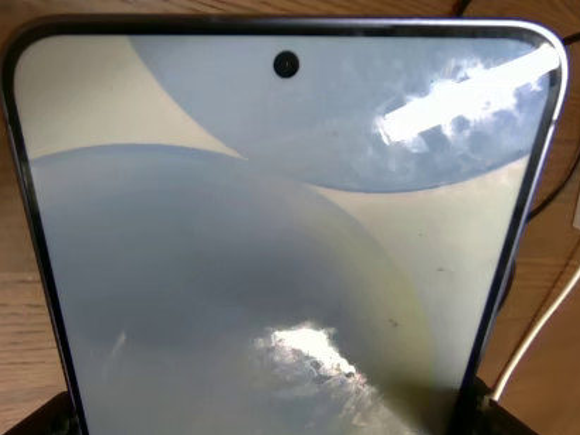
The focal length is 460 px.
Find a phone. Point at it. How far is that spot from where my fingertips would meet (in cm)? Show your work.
Where the fingertips would meet: at (244, 417), depth ~ 9.5 cm
Phone: at (278, 167), depth ~ 6.6 cm
Forward = object depth - fingertip depth = 6.6 - 9.5 = -2.9 cm
Right of the fingertips ~ 0.5 cm
Down from the fingertips ~ -4.6 cm
Straight-line distance = sqrt(forward**2 + right**2 + down**2) = sqrt((-2.9)**2 + 0.5**2 + (-4.6)**2) = 5.5 cm
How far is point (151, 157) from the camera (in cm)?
6.5
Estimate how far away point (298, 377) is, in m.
0.08
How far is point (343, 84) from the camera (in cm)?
6.1
